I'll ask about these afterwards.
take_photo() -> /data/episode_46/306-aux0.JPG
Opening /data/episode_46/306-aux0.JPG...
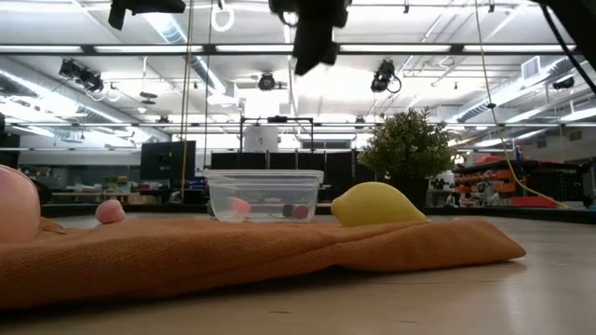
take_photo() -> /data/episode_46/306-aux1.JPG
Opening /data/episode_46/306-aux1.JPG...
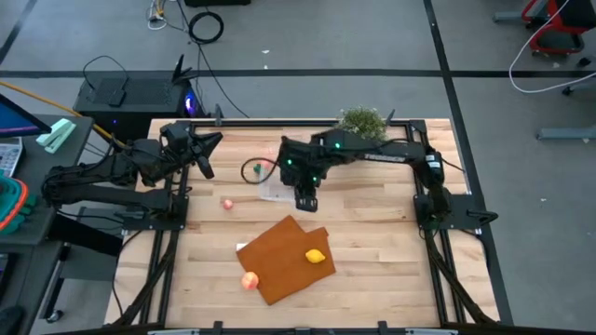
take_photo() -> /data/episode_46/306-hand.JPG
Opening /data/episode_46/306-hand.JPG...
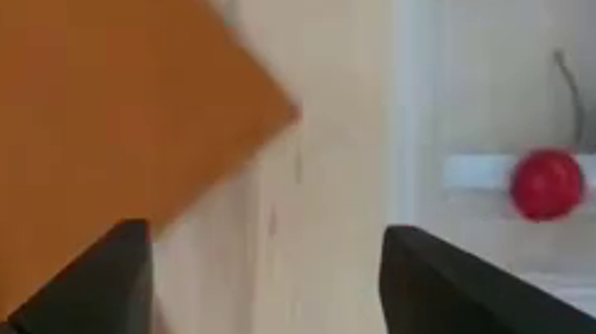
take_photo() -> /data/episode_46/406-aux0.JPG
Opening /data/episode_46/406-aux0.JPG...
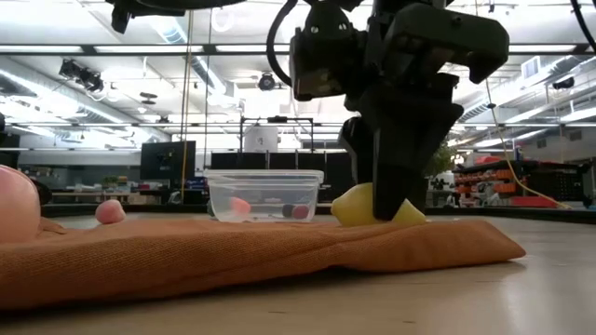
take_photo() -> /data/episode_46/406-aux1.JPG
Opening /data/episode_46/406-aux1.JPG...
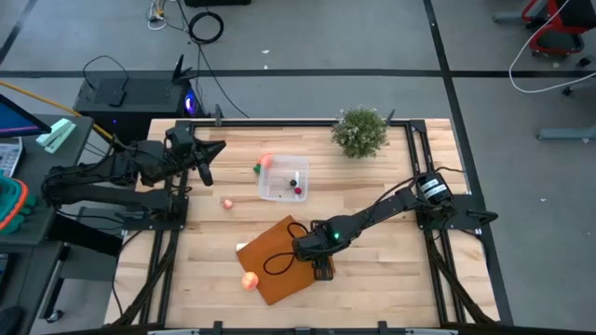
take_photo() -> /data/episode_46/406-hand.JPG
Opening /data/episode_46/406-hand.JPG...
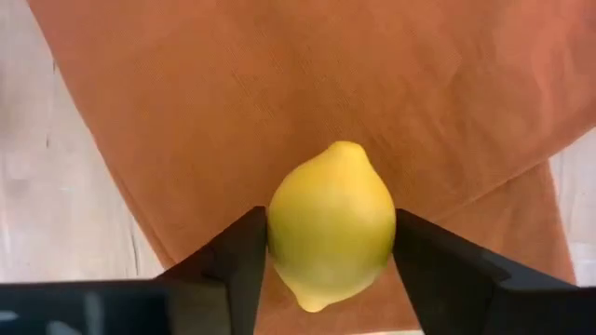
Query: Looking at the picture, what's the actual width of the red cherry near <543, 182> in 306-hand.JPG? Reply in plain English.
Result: I'd say 2.4 cm.
